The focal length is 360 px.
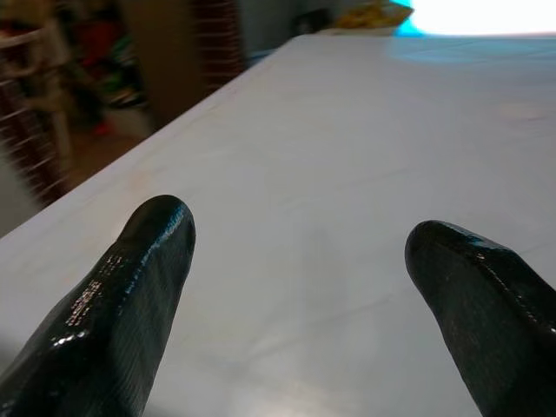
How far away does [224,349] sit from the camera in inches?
7.82

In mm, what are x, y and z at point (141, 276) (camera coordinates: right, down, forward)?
(-27, 13, 67)

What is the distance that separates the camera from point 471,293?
0.243ft

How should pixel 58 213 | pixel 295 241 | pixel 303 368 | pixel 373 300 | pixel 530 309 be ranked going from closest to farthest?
1. pixel 530 309
2. pixel 303 368
3. pixel 373 300
4. pixel 295 241
5. pixel 58 213

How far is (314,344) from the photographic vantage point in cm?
19.6

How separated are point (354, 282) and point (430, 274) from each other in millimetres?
139

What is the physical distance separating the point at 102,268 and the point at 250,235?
206mm

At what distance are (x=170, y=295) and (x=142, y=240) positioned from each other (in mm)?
17

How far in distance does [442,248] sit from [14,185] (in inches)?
37.26

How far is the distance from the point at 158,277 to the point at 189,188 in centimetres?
27.2

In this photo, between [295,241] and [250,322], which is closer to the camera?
[250,322]

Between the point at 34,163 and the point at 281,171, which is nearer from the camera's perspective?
the point at 281,171

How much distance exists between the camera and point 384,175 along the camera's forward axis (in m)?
0.32

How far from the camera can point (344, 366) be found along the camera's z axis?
0.18 metres

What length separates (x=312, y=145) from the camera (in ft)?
1.26

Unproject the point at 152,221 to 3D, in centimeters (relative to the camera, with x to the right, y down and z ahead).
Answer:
(-3.1, 0.3, 8.5)

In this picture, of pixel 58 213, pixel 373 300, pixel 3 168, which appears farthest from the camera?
pixel 3 168

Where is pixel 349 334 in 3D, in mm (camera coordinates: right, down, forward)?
(38, 70, 198)

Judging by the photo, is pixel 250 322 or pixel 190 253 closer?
pixel 190 253

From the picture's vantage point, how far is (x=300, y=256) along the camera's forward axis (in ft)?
0.82

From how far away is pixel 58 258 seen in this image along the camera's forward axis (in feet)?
0.91

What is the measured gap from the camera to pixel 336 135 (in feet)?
1.30

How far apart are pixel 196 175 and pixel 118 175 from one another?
8.8 cm
